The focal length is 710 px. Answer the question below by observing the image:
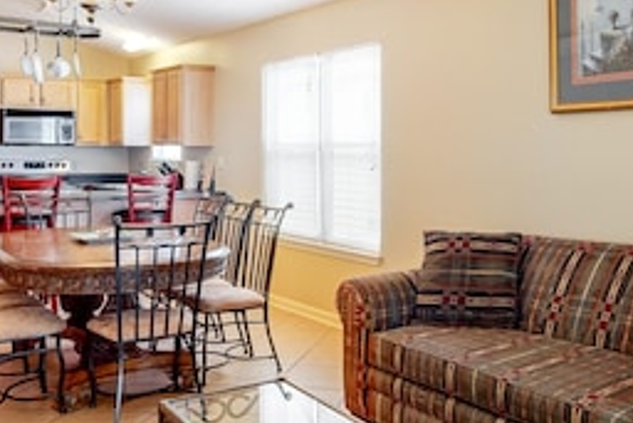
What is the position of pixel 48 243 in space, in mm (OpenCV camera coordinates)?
(-1437, 164, 3985)

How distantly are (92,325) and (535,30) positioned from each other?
2.68 metres

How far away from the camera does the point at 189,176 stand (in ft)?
23.5

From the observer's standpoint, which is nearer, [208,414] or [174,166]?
[208,414]

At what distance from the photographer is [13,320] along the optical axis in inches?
140

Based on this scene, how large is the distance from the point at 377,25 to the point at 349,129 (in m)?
0.78

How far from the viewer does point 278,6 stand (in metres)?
5.43

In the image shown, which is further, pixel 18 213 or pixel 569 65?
pixel 18 213

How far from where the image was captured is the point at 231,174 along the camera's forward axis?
21.6 feet

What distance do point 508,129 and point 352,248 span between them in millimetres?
1632

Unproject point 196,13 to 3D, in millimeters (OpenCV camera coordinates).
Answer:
(-1002, -1708, 6097)

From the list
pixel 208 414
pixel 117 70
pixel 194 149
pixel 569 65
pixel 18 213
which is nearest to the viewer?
pixel 208 414

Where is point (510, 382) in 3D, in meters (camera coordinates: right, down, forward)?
(0.70, 0.61, 2.51)

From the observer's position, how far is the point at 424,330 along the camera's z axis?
3171 millimetres

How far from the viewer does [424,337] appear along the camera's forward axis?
3.03m

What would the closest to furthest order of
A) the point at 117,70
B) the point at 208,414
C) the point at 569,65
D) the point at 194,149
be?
the point at 208,414 < the point at 569,65 < the point at 194,149 < the point at 117,70

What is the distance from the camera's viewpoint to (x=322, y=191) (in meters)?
5.31

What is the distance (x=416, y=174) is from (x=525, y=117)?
93 cm

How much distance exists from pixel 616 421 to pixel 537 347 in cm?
74

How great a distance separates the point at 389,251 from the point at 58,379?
2087 millimetres

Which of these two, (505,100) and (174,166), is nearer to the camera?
(505,100)

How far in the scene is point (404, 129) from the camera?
447 cm

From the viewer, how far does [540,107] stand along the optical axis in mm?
3548
